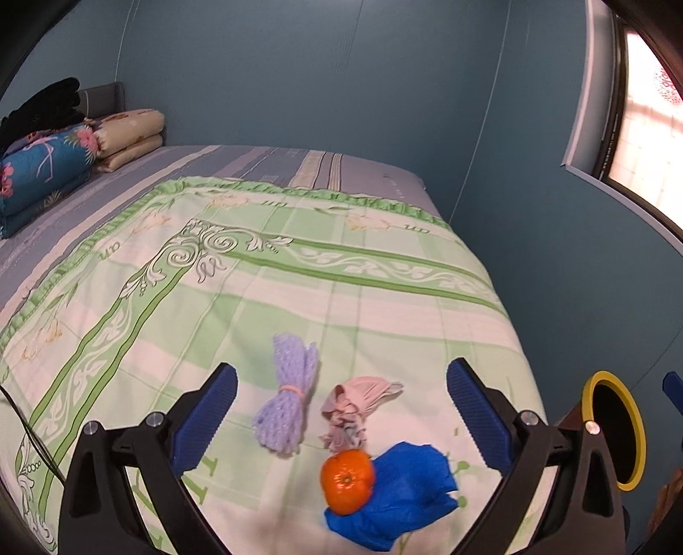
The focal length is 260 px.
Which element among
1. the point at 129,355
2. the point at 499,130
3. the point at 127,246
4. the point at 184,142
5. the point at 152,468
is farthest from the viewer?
the point at 184,142

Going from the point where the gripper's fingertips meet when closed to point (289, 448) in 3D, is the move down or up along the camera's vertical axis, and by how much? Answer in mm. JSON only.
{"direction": "down", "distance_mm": 114}

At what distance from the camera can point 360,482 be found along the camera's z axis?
17.6cm

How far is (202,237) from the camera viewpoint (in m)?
0.47

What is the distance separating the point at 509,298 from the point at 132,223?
1.27m

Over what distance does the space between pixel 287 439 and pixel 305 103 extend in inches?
62.89

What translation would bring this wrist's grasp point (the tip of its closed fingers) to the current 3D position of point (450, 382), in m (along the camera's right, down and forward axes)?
(0.049, 0.006, -0.025)

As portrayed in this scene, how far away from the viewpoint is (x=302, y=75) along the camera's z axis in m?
1.12

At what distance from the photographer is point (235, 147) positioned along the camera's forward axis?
1.31 meters

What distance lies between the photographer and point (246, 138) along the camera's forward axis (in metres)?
1.37

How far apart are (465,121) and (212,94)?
1567 mm

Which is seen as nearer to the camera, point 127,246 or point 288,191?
point 127,246

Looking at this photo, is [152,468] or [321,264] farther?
[321,264]

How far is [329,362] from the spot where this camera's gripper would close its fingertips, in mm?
192

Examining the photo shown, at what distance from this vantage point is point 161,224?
483 mm

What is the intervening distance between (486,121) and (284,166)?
1.21m

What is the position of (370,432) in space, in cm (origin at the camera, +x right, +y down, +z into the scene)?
(3.1, 15.0, 24.8)

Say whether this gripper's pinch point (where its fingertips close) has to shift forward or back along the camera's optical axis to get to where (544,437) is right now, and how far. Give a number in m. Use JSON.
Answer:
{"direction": "back", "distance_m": 0.081}

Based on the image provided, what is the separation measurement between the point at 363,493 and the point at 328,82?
5.450ft

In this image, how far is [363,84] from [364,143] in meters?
0.37

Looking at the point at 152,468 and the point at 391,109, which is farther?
the point at 391,109

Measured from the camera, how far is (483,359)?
0.33m

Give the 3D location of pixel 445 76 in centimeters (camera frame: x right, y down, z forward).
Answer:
(59.4, -121.9, 103.2)

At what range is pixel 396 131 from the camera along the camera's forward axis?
4.269ft

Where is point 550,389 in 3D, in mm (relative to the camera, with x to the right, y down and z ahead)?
(645, 306, 578)

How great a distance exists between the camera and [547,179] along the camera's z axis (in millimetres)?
699

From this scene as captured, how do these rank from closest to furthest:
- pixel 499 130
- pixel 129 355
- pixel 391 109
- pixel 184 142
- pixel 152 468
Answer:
pixel 152 468
pixel 129 355
pixel 499 130
pixel 391 109
pixel 184 142
